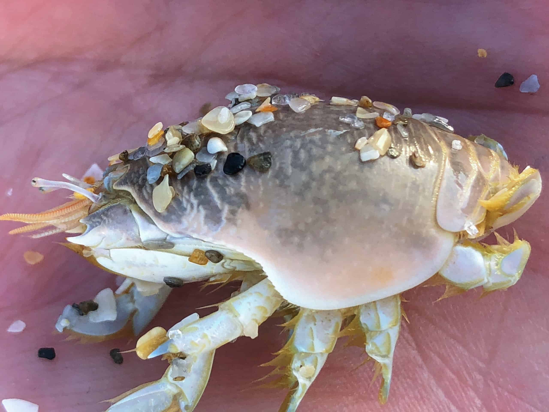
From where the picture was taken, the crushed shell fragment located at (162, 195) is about 4.5 centimeters away.
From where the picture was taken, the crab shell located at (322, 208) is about 4.3 centimeters away.
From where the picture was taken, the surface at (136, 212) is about 4.6 centimeters away.
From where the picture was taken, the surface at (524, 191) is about 4.4 centimeters away.
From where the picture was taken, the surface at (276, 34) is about 6.2 centimeters away.
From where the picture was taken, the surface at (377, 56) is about 6.0 centimeters away.
